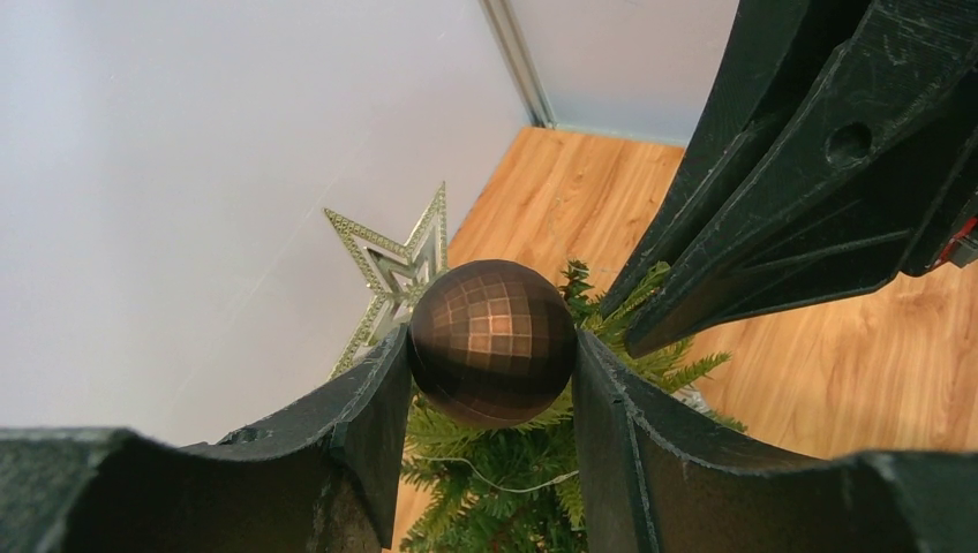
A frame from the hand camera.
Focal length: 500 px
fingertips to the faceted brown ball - 1.0 inches
